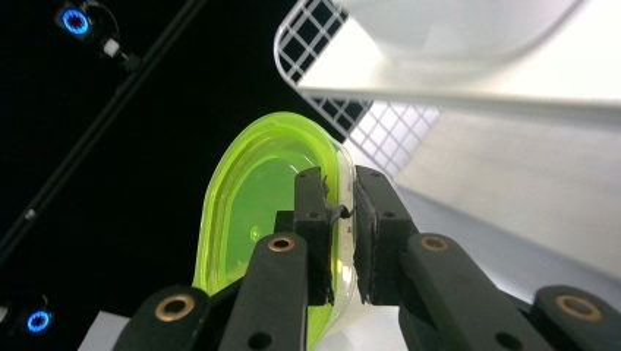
**How far off is the point at (557, 130) from whoever took this picture?
Options: 21.8 cm | 30.6 cm | 15.5 cm**
30.6 cm

**If I'm looking through this camera, how far away is the point at (163, 170)?
Options: 110.8 cm | 239.9 cm | 51.2 cm | 23.6 cm**
110.8 cm

**depth from camera for the point at (44, 332)
Options: 112.5 cm | 170.3 cm | 74.3 cm**
112.5 cm

**the camera and the point at (144, 158) less than 200 cm apart?
Options: Yes | No**
Yes

